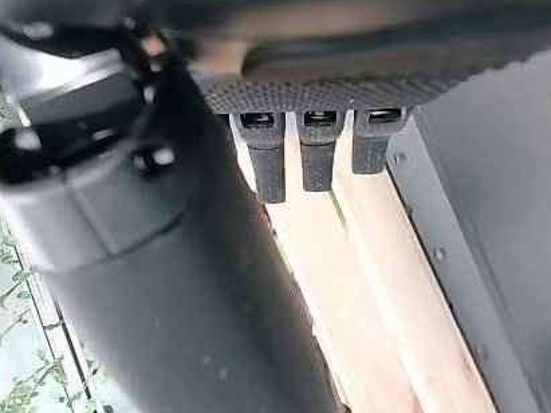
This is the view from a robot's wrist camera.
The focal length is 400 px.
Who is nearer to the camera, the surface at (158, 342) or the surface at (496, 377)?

The surface at (158, 342).

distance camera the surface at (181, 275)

5.8 cm.

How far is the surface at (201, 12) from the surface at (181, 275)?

3.4 cm.

